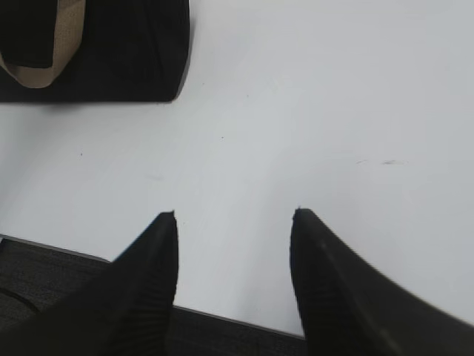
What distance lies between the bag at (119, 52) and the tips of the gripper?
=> around 312 mm
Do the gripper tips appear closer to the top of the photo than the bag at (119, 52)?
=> no
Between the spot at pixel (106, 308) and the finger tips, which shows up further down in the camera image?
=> the spot at pixel (106, 308)
